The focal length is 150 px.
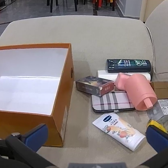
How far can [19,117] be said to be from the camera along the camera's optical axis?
23.5 centimetres

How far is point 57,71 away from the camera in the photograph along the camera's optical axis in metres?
0.430

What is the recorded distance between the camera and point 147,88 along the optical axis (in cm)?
31.5

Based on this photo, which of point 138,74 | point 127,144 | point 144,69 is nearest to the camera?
point 127,144

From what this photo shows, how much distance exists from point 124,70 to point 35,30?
35.4cm

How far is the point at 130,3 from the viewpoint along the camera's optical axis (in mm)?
1602

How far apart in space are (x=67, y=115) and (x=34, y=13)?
228.8cm

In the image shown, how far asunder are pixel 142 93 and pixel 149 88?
0.021m

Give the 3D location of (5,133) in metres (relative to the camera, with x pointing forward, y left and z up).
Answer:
(0.270, 0.161, -0.097)

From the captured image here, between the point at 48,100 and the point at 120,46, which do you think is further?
the point at 120,46

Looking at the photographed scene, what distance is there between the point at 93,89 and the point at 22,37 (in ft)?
1.128

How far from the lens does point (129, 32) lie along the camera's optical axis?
1.722ft

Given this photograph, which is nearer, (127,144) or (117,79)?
(127,144)

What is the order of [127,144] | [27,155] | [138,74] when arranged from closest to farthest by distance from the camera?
[27,155], [127,144], [138,74]

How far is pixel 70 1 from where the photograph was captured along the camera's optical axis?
2.448 metres

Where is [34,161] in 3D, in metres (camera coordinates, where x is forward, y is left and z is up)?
(0.063, 0.024, -0.036)

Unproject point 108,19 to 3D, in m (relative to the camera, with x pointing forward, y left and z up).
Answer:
(0.558, -0.090, 0.253)

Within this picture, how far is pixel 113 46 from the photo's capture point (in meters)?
0.497

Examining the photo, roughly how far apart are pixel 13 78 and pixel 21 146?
1.365 feet

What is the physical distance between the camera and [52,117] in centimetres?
22.4

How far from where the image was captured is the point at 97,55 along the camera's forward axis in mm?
488

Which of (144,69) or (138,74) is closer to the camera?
(138,74)

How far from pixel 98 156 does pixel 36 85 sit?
0.836 ft
